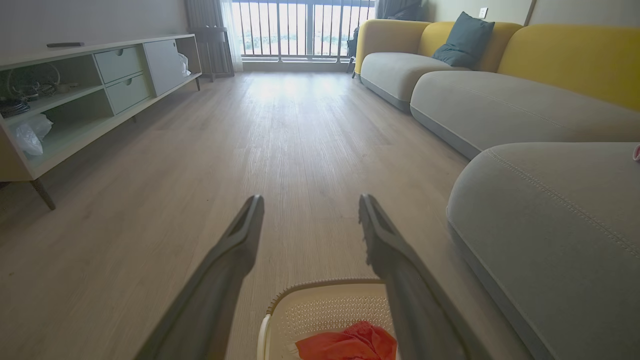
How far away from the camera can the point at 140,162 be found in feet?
3.869

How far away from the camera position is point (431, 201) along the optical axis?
961 mm

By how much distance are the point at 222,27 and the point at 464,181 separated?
3101 millimetres

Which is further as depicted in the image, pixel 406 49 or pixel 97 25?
pixel 406 49

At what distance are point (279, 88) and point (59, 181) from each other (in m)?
1.919

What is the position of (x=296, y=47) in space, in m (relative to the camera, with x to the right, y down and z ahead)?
(-0.312, -1.803, 3.520)

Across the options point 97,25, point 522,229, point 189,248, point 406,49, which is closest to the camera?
point 522,229

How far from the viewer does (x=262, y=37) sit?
3.394 metres

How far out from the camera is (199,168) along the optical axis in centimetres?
113.7

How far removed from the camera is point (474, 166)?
613mm

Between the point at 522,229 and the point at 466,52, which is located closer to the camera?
the point at 522,229

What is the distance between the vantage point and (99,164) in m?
1.167

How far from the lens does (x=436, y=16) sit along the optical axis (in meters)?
2.790

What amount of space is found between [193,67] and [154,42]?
2.631 feet

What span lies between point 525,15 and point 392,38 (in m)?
1.178

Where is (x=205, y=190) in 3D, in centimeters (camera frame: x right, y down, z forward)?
(-45.7, 7.3, 99.1)

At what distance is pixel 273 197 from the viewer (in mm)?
955
